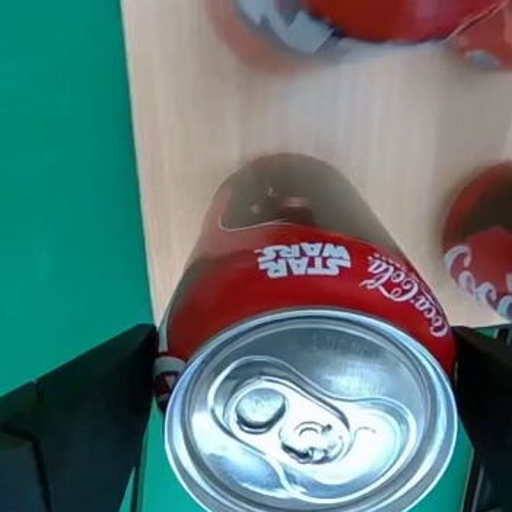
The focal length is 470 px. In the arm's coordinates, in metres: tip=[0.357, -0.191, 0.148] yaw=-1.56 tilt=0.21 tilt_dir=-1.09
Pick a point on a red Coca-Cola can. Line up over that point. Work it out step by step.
Red Coca-Cola can: at (307, 363)
Spot straight below the gripper: (303, 344)
Offset right in the image ~ -0.004 m
Offset up in the image ~ 0.005 m (measured parallel to the ground, though from here the point appears below the landing spot)
Image right, in the arm's axes = (cos(yaw), sin(yaw)) = (cos(-1.56), sin(-1.56)) = (0.011, -1.000)
Image up, in the arm's axes = (-sin(yaw), cos(yaw)) = (1.000, 0.011)
Move = offset right * image right + offset up * image up = -0.004 * (0.011, -1.000) + 0.005 * (1.000, 0.011) = (0.005, 0.004) m
Target = tip + move = (0.357, -0.191) + (0.005, 0.004) = (0.362, -0.187) m
Length of the move = sqrt(0.005**2 + 0.004**2) = 0.006 m
Lined up to begin with (within 0.02 m)? 0.006 < 0.02, so yes
